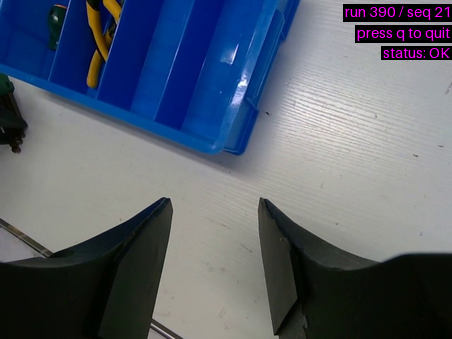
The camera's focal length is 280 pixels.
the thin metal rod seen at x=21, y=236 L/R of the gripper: left
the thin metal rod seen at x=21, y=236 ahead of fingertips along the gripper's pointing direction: 11.7 centimeters
